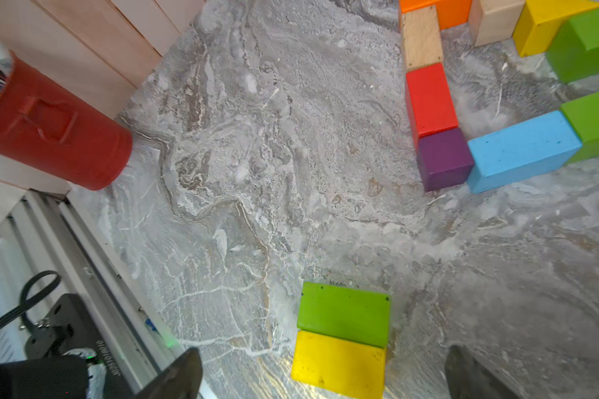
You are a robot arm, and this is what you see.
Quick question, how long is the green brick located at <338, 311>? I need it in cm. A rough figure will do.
6 cm
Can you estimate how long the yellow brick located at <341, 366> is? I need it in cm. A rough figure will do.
6 cm
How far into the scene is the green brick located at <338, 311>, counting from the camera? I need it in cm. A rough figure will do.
16 cm
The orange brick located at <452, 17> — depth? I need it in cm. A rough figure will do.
23 cm
